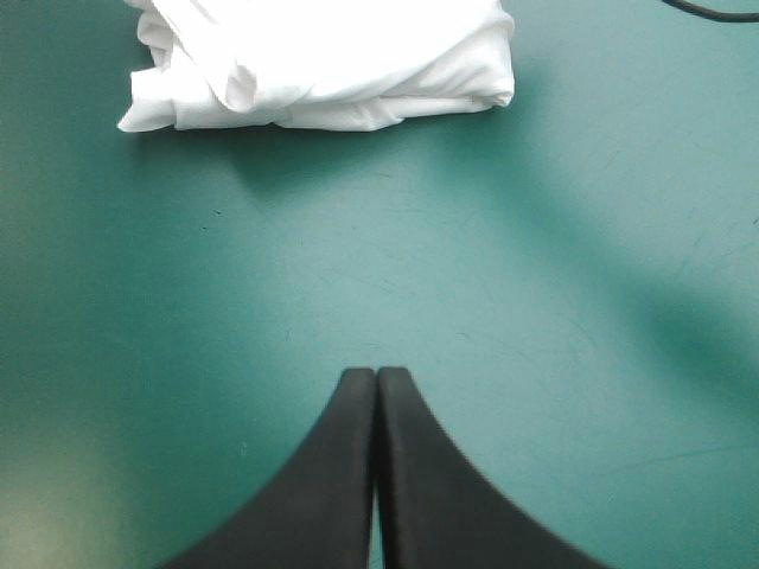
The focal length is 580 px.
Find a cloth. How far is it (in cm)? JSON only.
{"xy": [299, 64], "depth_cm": 36.7}
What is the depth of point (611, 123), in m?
0.424
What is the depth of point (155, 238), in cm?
36.3
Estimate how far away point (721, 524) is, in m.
0.344
